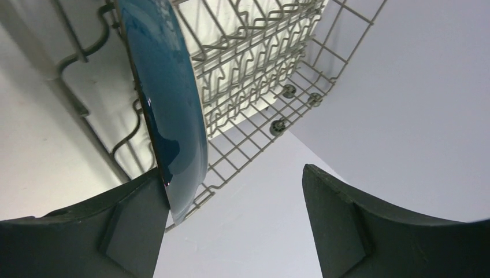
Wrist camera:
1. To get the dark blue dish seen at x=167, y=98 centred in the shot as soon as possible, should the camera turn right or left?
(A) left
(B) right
(A)
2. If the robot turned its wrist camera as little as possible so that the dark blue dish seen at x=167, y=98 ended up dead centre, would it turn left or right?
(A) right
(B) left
(B)
